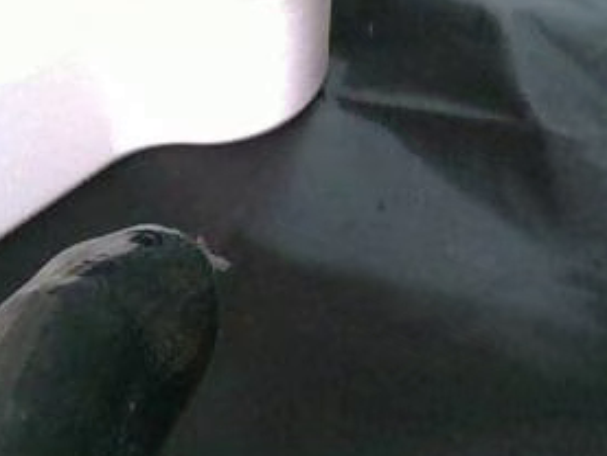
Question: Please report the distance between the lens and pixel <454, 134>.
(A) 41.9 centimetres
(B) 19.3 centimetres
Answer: B

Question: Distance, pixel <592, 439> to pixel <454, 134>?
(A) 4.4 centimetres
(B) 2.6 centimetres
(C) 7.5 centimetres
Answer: C

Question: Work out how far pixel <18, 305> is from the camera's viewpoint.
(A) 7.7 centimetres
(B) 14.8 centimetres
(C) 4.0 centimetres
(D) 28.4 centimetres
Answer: A

